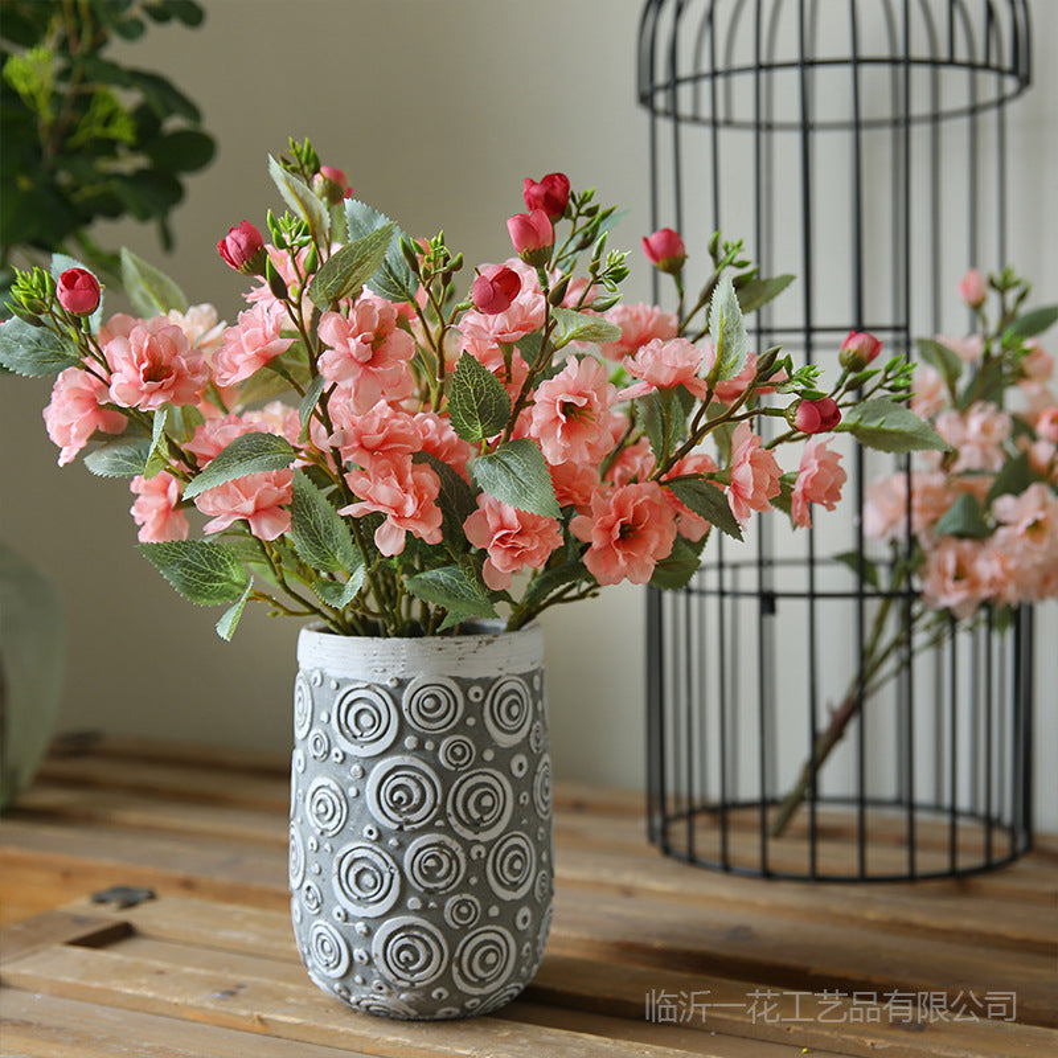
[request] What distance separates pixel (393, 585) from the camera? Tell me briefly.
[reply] Somewhere near 39 inches.
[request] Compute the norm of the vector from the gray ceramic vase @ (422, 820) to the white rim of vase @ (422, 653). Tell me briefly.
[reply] About 3 inches.
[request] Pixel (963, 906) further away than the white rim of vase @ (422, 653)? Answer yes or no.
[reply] Yes
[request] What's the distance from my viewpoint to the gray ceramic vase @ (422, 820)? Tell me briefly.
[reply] About 37 inches.
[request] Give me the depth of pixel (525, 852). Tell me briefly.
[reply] That's 38 inches.
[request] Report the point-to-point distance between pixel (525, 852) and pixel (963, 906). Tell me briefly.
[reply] roughly 12 inches
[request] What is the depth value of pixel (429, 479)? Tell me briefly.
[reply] I'd estimate 35 inches.
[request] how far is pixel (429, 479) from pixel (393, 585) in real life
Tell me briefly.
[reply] They're about 4 inches apart.
